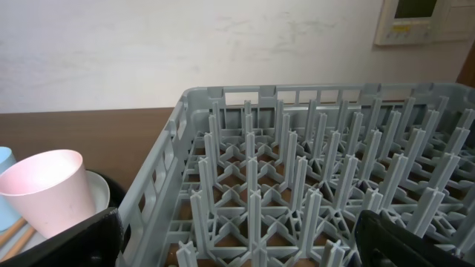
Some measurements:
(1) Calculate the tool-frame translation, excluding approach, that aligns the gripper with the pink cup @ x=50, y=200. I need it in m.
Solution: left: 0.187 m and down: 0.090 m
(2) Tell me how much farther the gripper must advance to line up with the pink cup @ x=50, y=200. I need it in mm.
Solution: 116 mm
